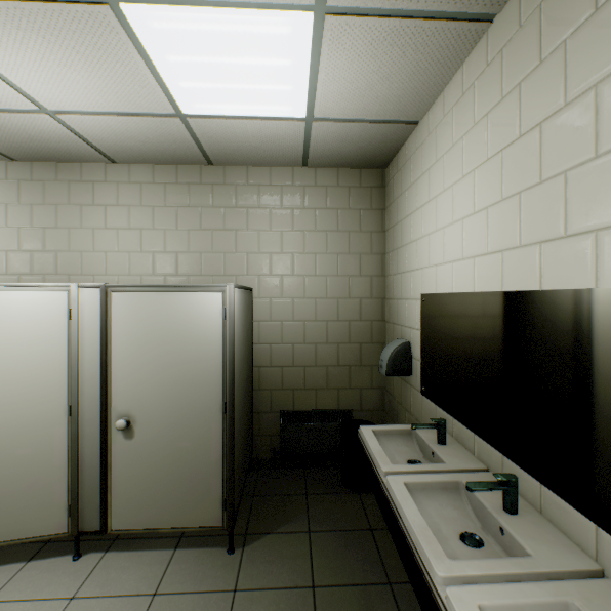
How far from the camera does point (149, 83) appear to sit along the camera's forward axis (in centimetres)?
215

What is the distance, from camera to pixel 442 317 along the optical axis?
2258 millimetres

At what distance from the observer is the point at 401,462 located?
6.57 feet

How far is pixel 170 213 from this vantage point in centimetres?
354

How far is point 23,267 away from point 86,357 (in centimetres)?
196

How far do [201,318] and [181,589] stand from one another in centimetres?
174

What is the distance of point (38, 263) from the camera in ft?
11.5

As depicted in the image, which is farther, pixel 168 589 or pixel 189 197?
pixel 189 197

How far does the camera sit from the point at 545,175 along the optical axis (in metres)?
1.32

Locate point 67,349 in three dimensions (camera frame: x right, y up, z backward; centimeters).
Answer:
(-169, -31, -236)

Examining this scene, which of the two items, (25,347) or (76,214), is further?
(76,214)

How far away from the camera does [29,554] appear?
247cm

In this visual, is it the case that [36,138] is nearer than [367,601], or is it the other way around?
[367,601]

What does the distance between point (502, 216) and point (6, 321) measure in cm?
315

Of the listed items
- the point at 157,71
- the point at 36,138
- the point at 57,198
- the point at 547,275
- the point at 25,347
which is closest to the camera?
the point at 547,275

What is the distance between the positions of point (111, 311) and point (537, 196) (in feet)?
8.62

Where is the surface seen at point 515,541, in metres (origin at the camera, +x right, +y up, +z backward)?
(0.78, -0.87, -1.23)

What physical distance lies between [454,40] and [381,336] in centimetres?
263

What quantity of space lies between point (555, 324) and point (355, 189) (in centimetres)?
273

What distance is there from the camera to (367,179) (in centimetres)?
361

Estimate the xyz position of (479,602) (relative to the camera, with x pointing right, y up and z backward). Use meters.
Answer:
(0.51, -0.86, -0.97)

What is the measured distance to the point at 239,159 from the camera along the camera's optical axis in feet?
11.0

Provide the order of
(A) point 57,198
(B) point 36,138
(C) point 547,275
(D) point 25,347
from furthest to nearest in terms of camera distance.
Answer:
1. (A) point 57,198
2. (B) point 36,138
3. (D) point 25,347
4. (C) point 547,275
